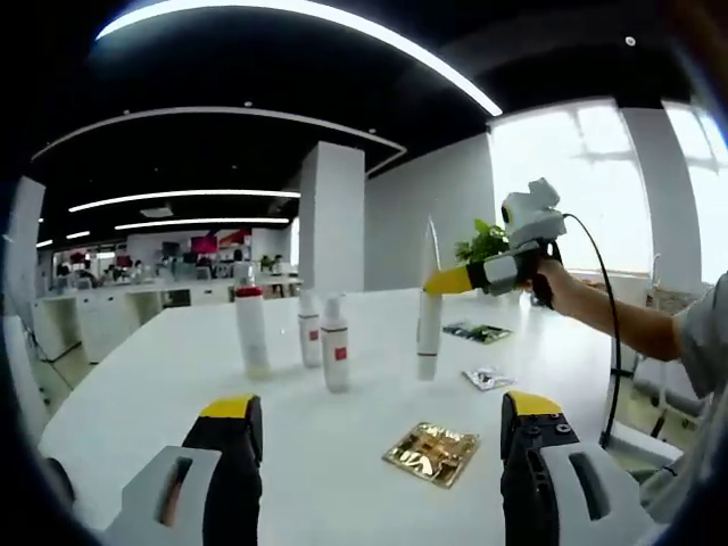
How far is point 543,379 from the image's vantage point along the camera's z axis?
0.265 metres

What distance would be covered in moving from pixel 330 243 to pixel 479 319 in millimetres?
2483

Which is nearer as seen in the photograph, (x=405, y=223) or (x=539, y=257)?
(x=539, y=257)

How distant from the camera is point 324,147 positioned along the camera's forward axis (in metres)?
2.726

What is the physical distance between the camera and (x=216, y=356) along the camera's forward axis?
0.353 meters

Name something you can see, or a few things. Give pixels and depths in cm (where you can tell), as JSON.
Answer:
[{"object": "green sachet", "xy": [476, 332], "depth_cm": 50.9}, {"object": "gold sachet", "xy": [430, 453], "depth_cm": 16.3}, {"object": "tall red-capped bottle", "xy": [250, 330], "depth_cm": 28.8}, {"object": "red label", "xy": [313, 334], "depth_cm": 34.5}, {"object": "white table", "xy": [148, 410]}, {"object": "white tube", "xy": [429, 324], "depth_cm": 24.6}]

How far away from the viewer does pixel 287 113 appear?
2078 millimetres

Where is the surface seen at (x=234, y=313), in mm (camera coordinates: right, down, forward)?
(-481, 88, 722)

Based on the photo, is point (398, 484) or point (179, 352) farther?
point (179, 352)

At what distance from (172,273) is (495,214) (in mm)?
5060

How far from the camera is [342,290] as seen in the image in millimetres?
3031

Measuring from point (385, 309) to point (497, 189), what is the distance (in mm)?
2238

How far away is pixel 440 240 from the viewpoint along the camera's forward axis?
295.1 cm

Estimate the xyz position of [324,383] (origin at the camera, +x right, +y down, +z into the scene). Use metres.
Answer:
(-0.068, 0.129, 0.300)

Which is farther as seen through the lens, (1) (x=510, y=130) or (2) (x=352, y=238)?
(2) (x=352, y=238)

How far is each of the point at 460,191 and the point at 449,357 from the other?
2.722 m

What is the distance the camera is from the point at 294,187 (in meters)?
4.310

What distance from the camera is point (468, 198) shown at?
100.19 inches
